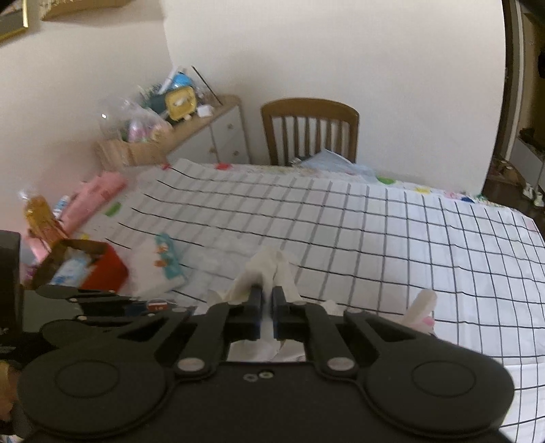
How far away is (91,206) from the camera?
0.555 meters

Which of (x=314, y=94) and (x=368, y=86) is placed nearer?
(x=368, y=86)

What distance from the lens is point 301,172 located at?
540mm

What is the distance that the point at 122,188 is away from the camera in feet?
2.050

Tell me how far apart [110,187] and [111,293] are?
1.668 ft

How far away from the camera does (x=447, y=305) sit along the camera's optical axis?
261 millimetres

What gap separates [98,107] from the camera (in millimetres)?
730

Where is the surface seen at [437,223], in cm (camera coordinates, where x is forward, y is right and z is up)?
(37.2, 29.7, 1.6)

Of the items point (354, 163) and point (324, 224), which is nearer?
point (324, 224)

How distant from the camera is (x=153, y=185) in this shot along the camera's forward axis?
21.80 inches

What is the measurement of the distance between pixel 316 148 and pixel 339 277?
879mm

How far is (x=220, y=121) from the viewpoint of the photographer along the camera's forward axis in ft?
3.200

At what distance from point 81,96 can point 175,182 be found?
1.970 feet

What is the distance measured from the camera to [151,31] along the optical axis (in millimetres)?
838

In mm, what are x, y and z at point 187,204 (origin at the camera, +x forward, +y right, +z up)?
(506, -165, 58)

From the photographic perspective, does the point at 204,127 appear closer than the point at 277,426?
No

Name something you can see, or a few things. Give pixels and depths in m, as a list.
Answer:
- crumpled white tissue [269, 269]: 0.151 m

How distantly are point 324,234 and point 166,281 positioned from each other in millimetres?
247
